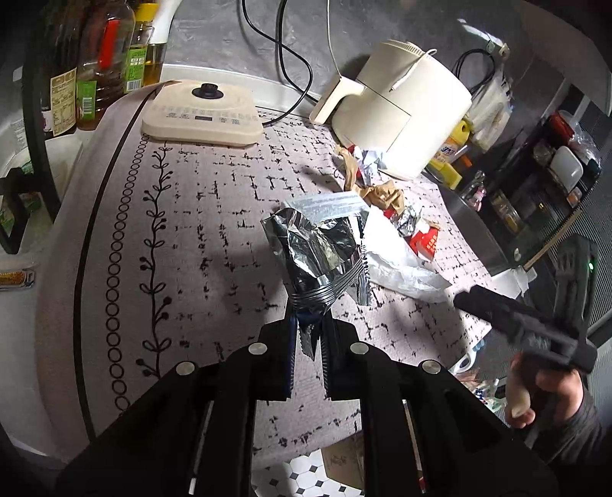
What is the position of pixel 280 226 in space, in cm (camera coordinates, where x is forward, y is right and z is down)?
(10.3, -1.1, -0.8)

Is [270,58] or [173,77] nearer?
[173,77]

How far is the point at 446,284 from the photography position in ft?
0.799

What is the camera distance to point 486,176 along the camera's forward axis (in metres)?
0.690

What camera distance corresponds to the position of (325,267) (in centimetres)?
9.9

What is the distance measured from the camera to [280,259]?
0.105 metres

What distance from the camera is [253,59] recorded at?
1.220 ft

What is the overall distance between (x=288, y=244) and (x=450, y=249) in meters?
0.405

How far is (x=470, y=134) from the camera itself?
63.1 cm

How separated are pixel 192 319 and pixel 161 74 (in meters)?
0.481

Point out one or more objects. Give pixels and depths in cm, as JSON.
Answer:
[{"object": "foil bag", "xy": [321, 248], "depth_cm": 10.2}, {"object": "mat", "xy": [214, 237], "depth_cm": 19.6}]

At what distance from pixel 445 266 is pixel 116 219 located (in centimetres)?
44.4

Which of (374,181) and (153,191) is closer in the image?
(153,191)

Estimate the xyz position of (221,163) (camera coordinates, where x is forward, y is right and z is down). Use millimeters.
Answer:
(261, -102, -98)

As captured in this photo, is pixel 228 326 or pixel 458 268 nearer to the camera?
pixel 228 326

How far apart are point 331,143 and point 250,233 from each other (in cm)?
29.9

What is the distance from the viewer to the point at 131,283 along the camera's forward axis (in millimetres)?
137

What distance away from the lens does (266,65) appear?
1.289 ft
